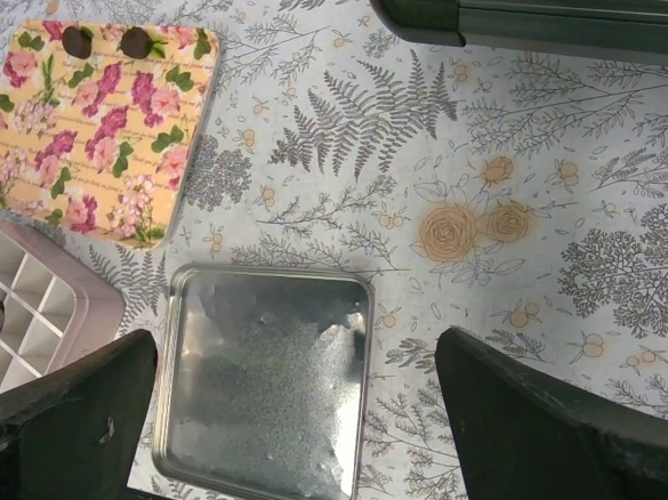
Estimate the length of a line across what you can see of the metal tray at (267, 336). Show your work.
Actual span ≈ 18.8 cm
Edges: (251, 498), (274, 269)
Span in the image = √((274 - 251)² + (498 - 269)²) = 230 px
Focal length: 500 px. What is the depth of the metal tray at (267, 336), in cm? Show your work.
Distance = focal length × actual span / span in the image = 500 × 18.8 / 230 = 40.9 cm
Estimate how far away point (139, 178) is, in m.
0.478
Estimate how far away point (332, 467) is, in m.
0.375
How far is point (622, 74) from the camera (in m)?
0.325
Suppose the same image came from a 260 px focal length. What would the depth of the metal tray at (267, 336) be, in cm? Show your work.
Distance = focal length × actual span / span in the image = 260 × 18.8 / 230 = 21.3 cm
